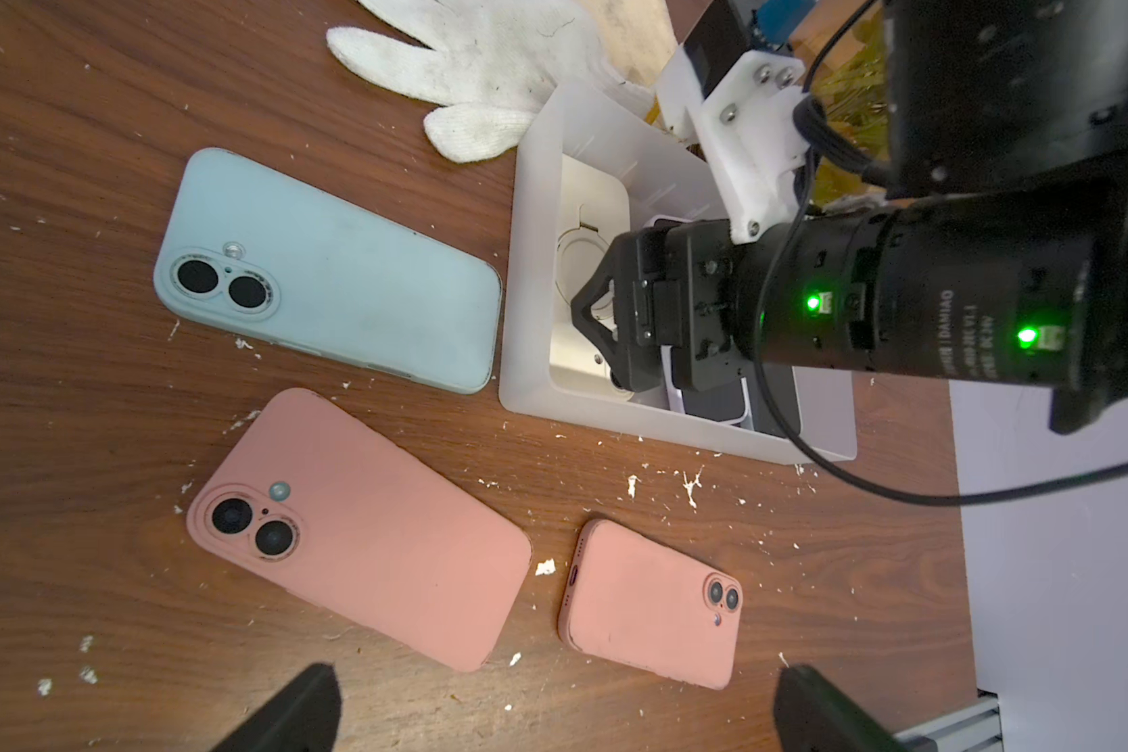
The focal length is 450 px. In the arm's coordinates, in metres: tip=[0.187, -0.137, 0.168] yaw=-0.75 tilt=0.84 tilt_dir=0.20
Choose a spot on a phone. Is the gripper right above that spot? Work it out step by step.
Phone: pixel (318, 506)
Going straight down, the gripper lands at: (381, 569)
Error right in the picture: about -0.030 m
Error up in the picture: about 0.028 m
Picture right, in the arm's axes = (cos(yaw), sin(yaw)) = (cos(-0.75), sin(-0.75)) = (0.732, -0.682)
Picture up, in the arm's axes = (-sin(yaw), cos(yaw)) = (0.682, 0.732)
Move = error right * picture right + error up * picture up = -0.030 * (0.732, -0.682) + 0.028 * (0.682, 0.732) = (-0.003, 0.041) m
New position = tip + move = (0.187, -0.137) + (-0.003, 0.041) = (0.184, -0.096) m
Length of the move = sqrt((-0.003)^2 + 0.041^2) = 0.041 m
Lined up (within 0.02 m)? 0.041 >= 0.02, so no
